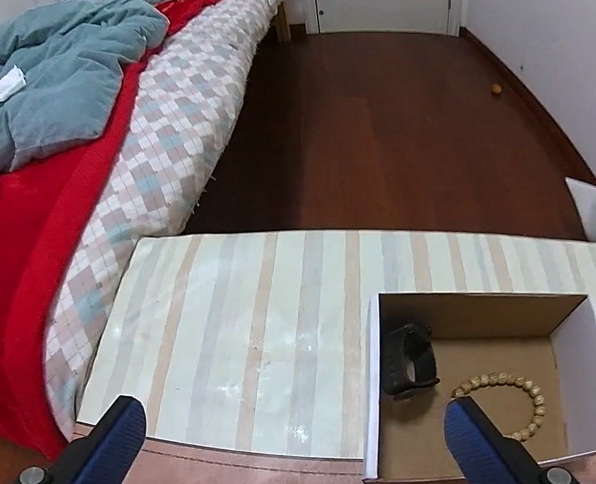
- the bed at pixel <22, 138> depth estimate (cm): 45.9
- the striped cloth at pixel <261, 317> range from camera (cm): 31.4
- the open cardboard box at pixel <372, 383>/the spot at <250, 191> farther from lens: spot at <250, 191>
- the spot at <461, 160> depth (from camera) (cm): 110.2
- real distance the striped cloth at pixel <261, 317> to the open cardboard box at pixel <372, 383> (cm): 13.9
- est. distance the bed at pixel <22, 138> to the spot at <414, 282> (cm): 61.0
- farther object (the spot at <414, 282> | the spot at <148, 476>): spot at <414, 282>
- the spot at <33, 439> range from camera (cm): 31.4
